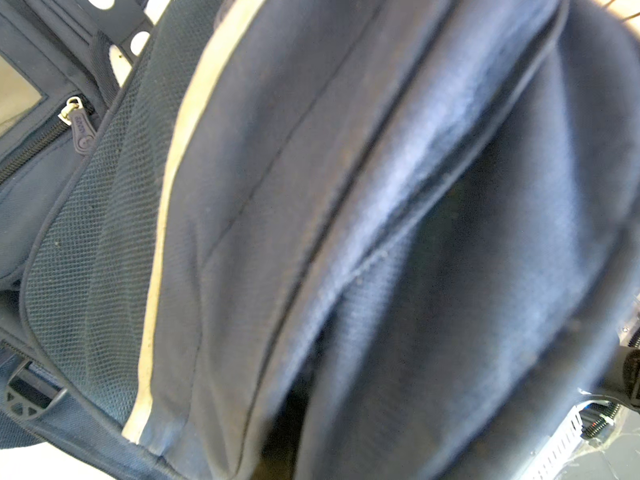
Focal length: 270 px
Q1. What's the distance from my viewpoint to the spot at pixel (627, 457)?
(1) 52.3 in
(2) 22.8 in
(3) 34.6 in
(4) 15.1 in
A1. 4

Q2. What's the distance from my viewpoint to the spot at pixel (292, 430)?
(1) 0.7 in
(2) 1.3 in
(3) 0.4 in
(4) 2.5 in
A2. 4

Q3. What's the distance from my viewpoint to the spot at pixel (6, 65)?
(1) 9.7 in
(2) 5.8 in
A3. 2

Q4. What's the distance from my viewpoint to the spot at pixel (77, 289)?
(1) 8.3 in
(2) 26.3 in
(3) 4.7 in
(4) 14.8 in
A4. 3

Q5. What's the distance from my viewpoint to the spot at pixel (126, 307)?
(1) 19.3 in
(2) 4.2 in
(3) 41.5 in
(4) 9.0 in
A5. 2

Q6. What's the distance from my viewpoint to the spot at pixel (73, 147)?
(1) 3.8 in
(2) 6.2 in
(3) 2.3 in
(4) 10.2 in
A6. 2

